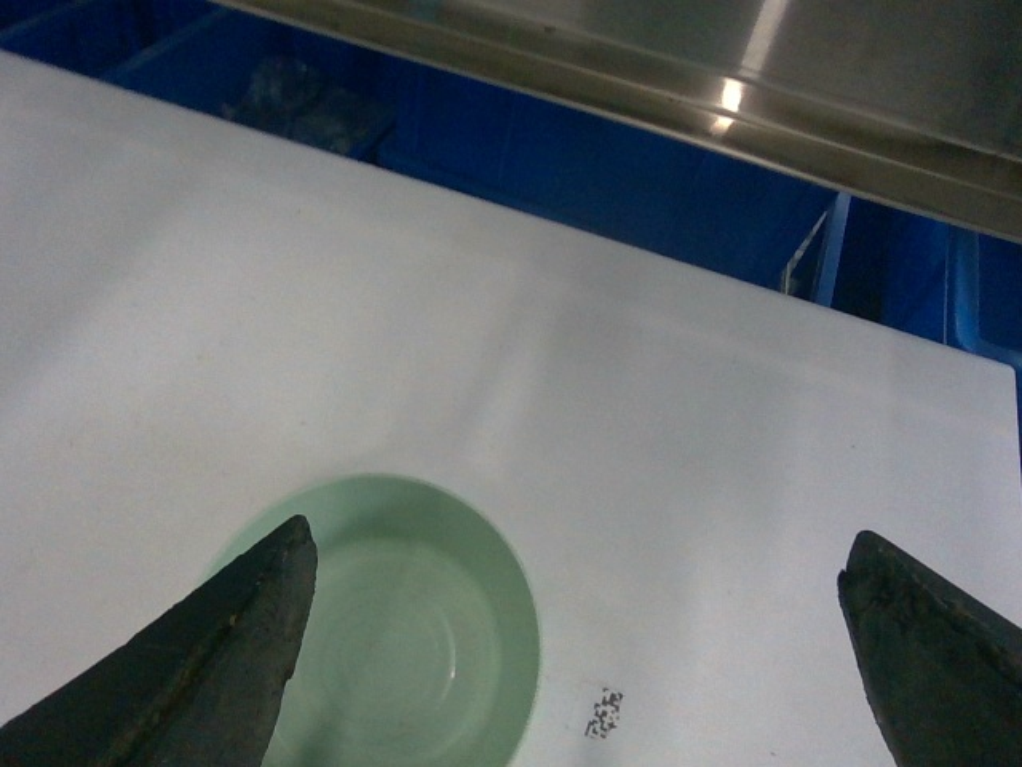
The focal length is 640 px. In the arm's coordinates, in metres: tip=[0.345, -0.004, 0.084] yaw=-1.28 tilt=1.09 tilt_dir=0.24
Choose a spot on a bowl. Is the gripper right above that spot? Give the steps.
Bowl: at (408, 623)
Spot straight below the gripper: (512, 686)
Error right in the picture ≈ -0.043 m
Error up in the picture ≈ 0.024 m
Picture right, in the arm's axes = (cos(yaw), sin(yaw)) = (cos(-1.28), sin(-1.28)) = (0.287, -0.958)
Picture up, in the arm's axes = (-sin(yaw), cos(yaw)) = (0.958, 0.287)
Move = error right * picture right + error up * picture up = -0.043 * (0.287, -0.958) + 0.024 * (0.958, 0.287) = (0.011, 0.048) m
Goal = tip + move = (0.345, -0.004) + (0.011, 0.048) = (0.356, 0.044) m
Length of the move = sqrt(0.011^2 + 0.048^2) = 0.049 m
Lined up (within 0.02 m)? 0.049 >= 0.02, so no
